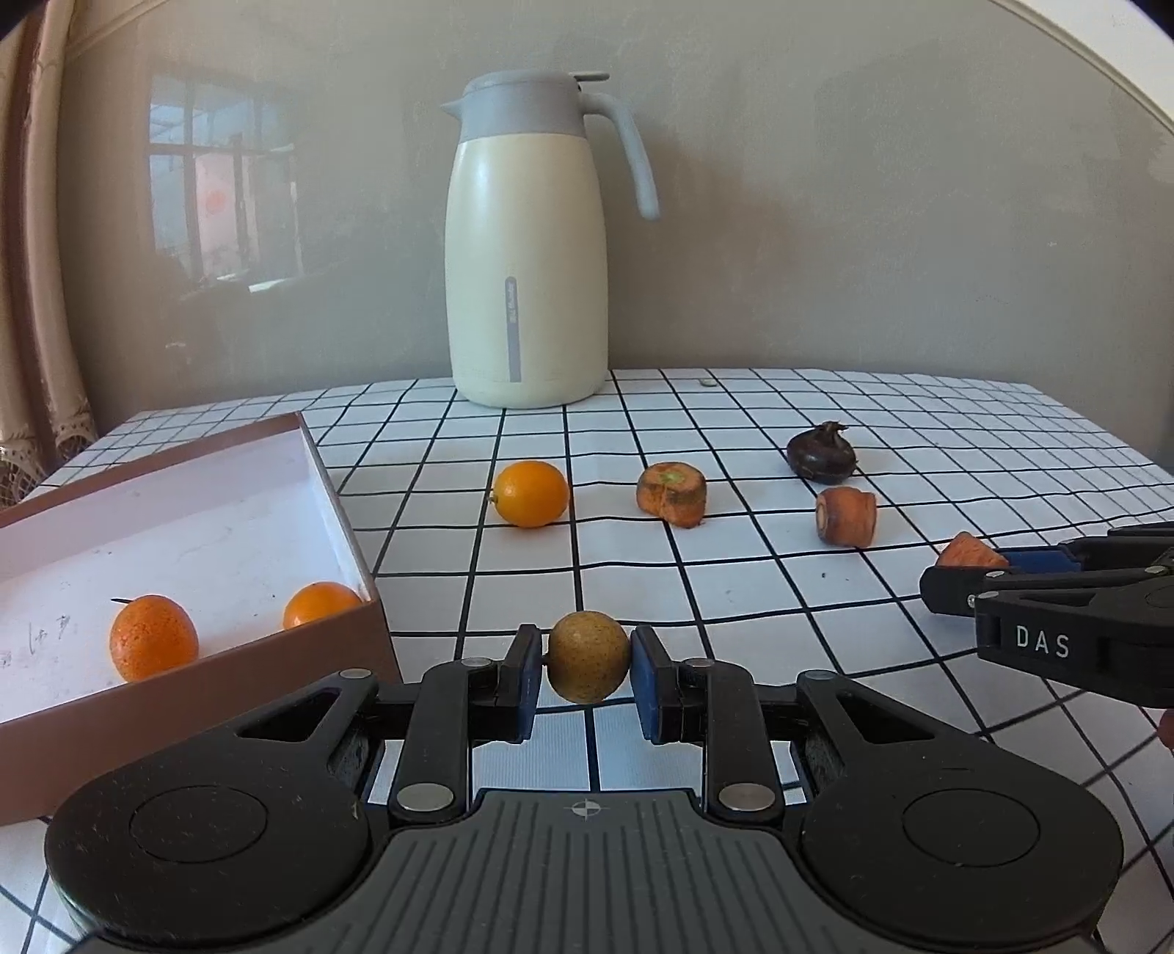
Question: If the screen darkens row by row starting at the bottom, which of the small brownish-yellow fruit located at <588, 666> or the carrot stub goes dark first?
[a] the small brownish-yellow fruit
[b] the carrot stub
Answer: a

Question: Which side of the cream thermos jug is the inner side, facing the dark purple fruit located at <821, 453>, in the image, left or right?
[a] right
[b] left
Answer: a

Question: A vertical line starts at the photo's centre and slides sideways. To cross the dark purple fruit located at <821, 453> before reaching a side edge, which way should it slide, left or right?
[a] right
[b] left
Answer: a

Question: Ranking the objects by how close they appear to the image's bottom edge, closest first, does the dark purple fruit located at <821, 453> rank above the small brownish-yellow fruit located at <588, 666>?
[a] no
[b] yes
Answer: a

